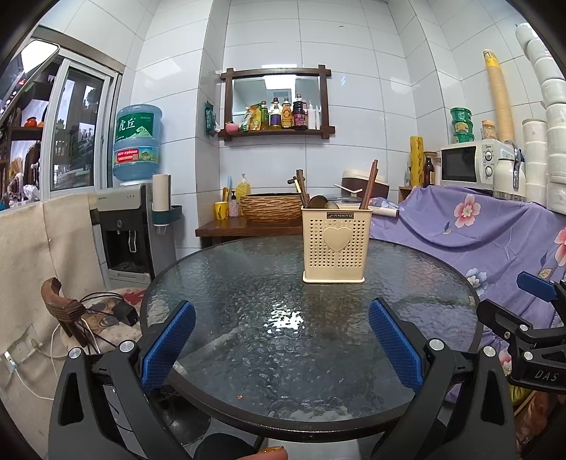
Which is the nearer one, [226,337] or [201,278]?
[226,337]

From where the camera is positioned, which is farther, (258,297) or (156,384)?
(258,297)

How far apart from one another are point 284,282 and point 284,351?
0.214 meters

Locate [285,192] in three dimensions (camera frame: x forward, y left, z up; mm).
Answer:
(1447, -17, 305)

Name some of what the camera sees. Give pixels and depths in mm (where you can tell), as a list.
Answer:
- wooden chair [67,311]
- charger [122,313]: 411 mm
- round glass table [248,354]

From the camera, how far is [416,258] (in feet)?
1.826

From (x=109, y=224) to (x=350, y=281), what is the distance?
42.14 inches

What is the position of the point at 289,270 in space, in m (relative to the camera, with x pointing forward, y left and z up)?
(0.526, -0.018, -0.078)

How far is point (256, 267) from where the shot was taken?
548 mm

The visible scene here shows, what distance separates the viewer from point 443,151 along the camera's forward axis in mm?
953

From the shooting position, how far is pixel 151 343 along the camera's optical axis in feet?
0.231

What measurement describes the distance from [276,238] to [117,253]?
831mm

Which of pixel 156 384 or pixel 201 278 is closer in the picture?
pixel 156 384

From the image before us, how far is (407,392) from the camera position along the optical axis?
16.3 centimetres

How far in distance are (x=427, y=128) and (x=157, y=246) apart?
1.864 m

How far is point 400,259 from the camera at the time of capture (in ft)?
1.861

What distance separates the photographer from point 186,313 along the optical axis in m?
0.101

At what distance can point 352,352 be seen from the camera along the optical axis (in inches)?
9.67
